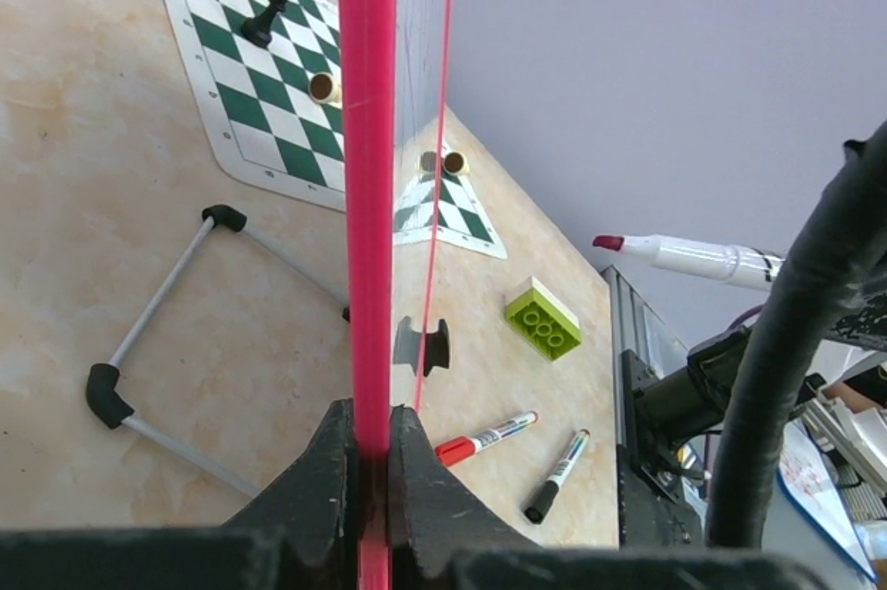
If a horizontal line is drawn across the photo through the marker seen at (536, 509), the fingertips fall above it.
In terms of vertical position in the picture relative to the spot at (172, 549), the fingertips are further up.
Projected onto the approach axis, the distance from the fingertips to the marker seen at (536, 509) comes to 0.090 m.
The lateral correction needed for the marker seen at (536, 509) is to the right.
